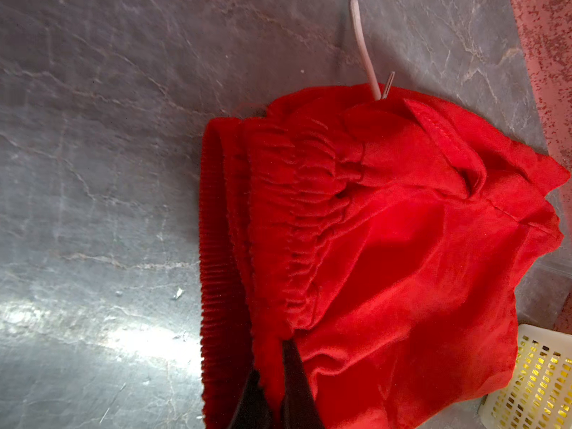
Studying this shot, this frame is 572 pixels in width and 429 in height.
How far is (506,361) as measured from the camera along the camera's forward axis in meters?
0.373

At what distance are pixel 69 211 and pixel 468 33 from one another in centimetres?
33.6

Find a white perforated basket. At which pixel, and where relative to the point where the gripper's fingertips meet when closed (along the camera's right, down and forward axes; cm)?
(547, 379), offset (41.6, 19.3, 30.7)

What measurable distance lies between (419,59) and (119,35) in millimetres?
216

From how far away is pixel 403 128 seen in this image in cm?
15.6

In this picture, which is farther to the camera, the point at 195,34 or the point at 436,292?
the point at 436,292

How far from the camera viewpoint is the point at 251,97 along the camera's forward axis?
0.466ft

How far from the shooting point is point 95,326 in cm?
12.5

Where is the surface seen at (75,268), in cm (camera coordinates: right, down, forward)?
(-10.5, 2.5, 11.6)

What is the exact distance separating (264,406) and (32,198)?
4.98 inches

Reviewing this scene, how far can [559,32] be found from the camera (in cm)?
28.3

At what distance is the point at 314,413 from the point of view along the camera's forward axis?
0.062m

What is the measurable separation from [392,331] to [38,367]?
24.8 centimetres

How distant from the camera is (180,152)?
0.129 meters

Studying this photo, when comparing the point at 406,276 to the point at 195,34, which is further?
the point at 406,276

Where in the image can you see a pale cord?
(363, 49)

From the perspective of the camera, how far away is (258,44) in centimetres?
13.8

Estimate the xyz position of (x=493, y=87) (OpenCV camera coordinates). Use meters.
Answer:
(0.224, -0.129, 0.271)

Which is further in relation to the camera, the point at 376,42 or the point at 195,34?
the point at 376,42
